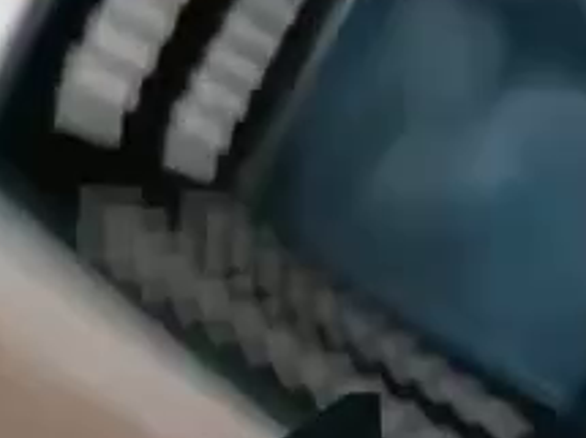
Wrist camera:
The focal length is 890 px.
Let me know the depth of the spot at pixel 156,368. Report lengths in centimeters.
19.4 cm.
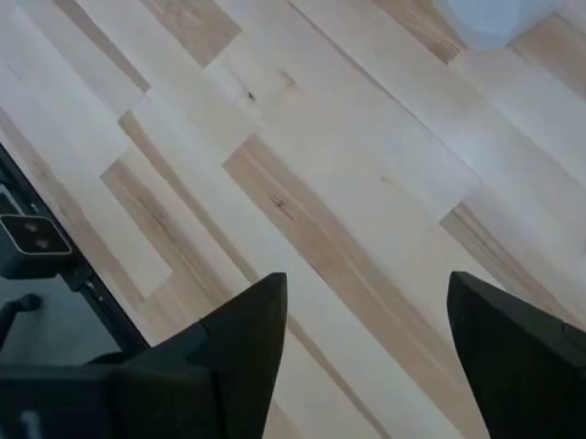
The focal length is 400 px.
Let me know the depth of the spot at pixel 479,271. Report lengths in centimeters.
26.9 cm.
